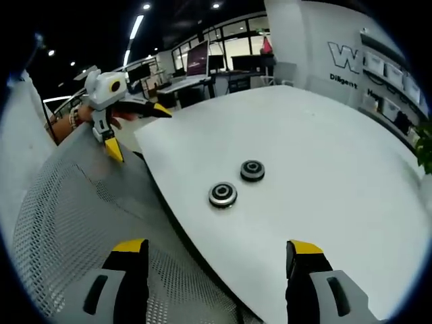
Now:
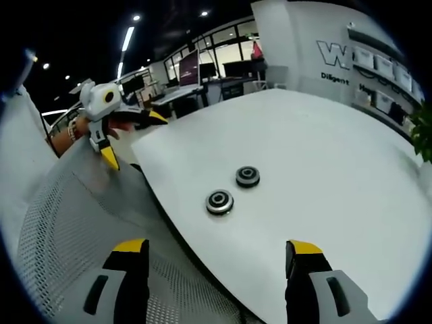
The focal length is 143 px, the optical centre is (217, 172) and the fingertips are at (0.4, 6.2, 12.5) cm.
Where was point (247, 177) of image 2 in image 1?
[252, 171]
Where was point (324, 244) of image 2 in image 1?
[324, 243]
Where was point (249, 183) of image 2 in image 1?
[254, 178]
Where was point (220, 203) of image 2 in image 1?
[223, 196]
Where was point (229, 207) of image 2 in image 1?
[232, 200]
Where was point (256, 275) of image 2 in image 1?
[257, 273]
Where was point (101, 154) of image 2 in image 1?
[105, 145]
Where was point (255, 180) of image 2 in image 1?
[260, 175]
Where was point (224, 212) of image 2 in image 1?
[227, 205]
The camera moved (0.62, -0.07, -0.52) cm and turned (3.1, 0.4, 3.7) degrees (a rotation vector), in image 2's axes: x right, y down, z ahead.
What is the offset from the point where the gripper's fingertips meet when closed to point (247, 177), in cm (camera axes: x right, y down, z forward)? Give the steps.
Match in image 1: (252, 171)
Lens distortion: small
With the camera's turn undone = (252, 171) rotated by (-3.1, -0.4, -3.7) degrees = (251, 177)
Parallax in x = 251 - 247 = 4 px, too small to triangulate
Estimated depth: about 23.7 cm
Right of the camera = (x - centre x) * depth / focal length = (247 - 217) * 23.7 / 143 = 5.0 cm
Down from the camera = (y - centre y) * depth / focal length = (177 - 172) * 23.7 / 143 = 0.8 cm
Offset = (right, down, depth) - fingertips = (5.0, 0.8, 23.7) - (0.4, 6.2, 12.5) = (4.6, -5.4, 11.2) cm
Between the fingers? no
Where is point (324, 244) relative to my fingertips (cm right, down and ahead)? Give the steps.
Match in image 1: (324, 243)
Lens distortion: too large to triangulate
Estimated depth: about 13.5 cm
Right of the camera: about 14.5 cm
Down from the camera: about 9.7 cm
Offset = (right, down, depth) - fingertips = (14.5, 9.7, 13.5) - (0.4, 6.2, 12.5) = (14.1, 3.5, 1.0) cm
Between the fingers? no
